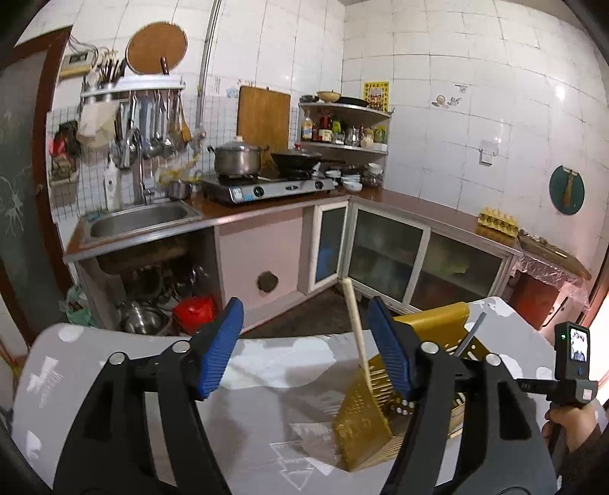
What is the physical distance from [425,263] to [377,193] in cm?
65.7

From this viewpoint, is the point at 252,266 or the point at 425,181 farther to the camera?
the point at 425,181

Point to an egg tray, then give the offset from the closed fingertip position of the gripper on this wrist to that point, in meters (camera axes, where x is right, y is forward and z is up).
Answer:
(499, 221), offset (1.190, 0.938, 0.163)

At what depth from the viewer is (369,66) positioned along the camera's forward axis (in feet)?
5.323

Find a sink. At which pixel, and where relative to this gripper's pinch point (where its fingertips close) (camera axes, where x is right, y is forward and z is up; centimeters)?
(141, 221), offset (-66.9, 66.6, 12.1)

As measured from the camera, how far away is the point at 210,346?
7.5cm

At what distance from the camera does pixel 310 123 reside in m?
1.701

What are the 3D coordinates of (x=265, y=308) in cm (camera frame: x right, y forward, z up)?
(-23.1, 134.9, -39.2)

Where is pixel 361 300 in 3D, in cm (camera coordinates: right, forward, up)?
(41.9, 165.2, -42.5)

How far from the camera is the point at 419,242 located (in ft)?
4.045

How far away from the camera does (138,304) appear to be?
3.234 ft

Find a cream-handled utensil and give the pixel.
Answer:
(354,316)

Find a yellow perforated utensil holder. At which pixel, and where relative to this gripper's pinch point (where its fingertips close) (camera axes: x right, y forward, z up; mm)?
(365, 419), offset (51, 18, -111)

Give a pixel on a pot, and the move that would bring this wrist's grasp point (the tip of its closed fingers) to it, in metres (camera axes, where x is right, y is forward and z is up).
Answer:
[236,160], offset (-0.328, 0.931, 0.432)

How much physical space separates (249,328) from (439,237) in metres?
1.179

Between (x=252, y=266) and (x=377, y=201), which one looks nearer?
(x=252, y=266)

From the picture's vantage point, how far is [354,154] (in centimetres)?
191.7

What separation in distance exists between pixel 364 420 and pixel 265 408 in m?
0.138

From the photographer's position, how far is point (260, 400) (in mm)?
243

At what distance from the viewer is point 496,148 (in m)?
1.146

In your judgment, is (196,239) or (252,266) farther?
(252,266)

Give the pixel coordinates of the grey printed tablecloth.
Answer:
(63, 403)

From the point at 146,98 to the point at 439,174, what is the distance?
6.543 feet
